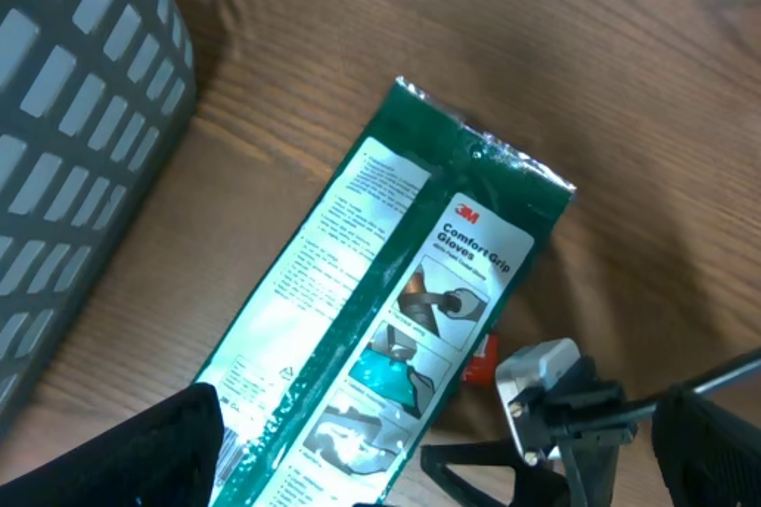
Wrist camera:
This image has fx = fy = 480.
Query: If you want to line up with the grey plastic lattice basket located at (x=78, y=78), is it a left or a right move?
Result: left
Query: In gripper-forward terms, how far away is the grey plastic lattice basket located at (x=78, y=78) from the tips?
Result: 133 mm
